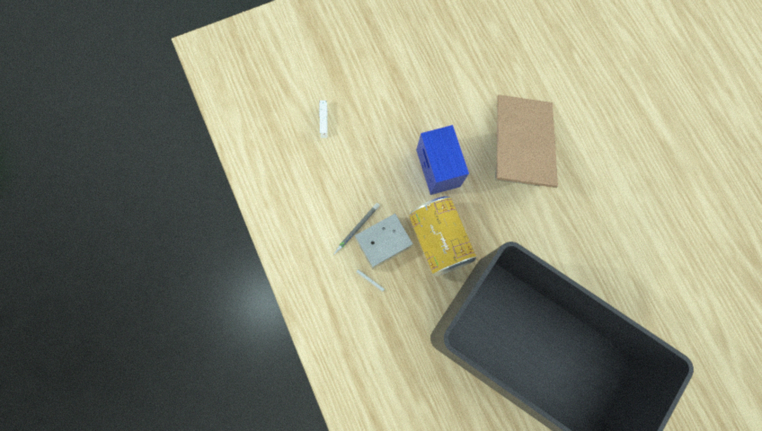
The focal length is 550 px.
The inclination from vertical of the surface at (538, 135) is 70 deg.
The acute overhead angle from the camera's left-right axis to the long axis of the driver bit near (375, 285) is 36 deg.
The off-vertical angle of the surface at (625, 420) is 0 deg.
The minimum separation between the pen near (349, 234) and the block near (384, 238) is 5 mm.
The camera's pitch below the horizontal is 77 deg.
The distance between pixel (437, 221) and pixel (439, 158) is 100 mm.
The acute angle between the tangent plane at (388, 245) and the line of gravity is 90 deg.
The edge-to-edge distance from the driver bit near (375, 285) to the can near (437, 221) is 81 mm.
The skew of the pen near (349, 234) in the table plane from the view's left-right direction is 49 deg.
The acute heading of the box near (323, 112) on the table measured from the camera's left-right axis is 88 deg.
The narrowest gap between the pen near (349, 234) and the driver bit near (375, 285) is 43 mm.
